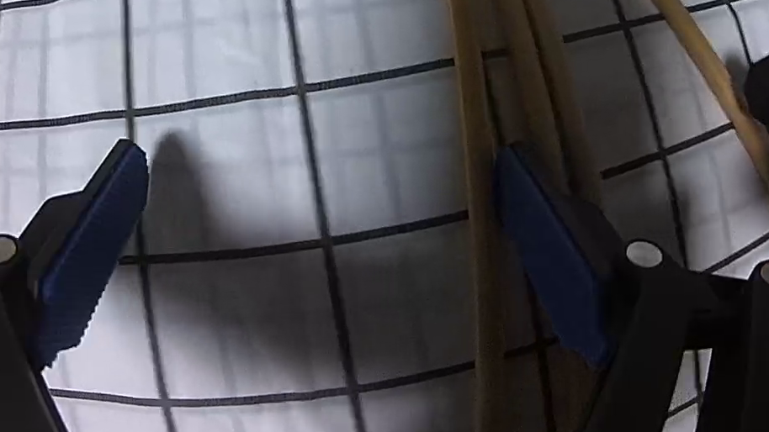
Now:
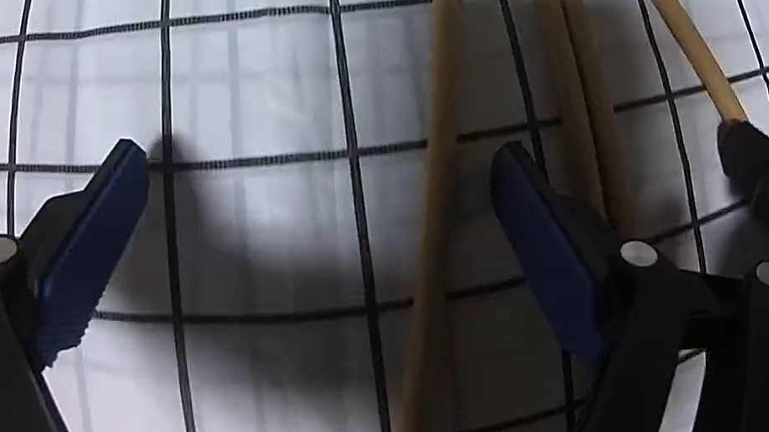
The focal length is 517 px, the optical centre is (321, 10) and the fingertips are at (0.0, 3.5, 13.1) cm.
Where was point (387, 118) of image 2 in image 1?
[334, 54]
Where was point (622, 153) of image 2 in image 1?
[573, 83]
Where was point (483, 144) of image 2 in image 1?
[429, 76]
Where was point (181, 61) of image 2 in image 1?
[139, 15]
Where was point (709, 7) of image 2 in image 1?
out of view
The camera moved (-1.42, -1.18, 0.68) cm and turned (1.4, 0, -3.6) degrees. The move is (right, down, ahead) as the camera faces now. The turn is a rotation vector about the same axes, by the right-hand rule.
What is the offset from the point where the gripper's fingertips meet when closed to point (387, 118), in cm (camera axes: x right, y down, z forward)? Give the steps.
Same point in image 1: (334, 54)
Lens distortion: small
Without the rotation = (334, 54) rotated by (-1.4, 0, 3.6) degrees = (331, 67)
Disparity in x = 331 - 387 = -56 px
Pixels from centre = 331 - 321 = 10 px
Depth = (focal length * move right - pixels from centre * move ahead) / disparity = (517 * (-1.42) - 10 * 0.68) / (-56) = (-734.14 - 6.8) / (-56) = -740.94 / (-56) = 13.2 cm
Right of the camera = (x - centre x) * depth / focal length = (387 - 321) * 13.2 / 517 = 1.7 cm
Down from the camera = (y - centre y) * depth / focal length = (118 - 10) * 13.2 / 517 = 2.8 cm
Offset = (right, down, depth) - fingertips = (1.7, 2.8, 13.2) - (0.0, 3.5, 13.1) = (1.7, -0.7, 0.1) cm
If I closed now, would that point be between the fingertips? yes
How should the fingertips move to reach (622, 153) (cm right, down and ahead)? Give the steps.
Same point in image 1: (573, 83)
Lens distortion: too large to triangulate
Depth ~ 11.8 cm
Right of the camera ~ 8.1 cm
Down from the camera ~ 3.8 cm
Offset = (right, down, depth) - fingertips = (8.1, 3.8, 11.8) - (0.0, 3.5, 13.1) = (8.1, 0.3, -1.3) cm
If I closed now, would that point be between the fingertips? no
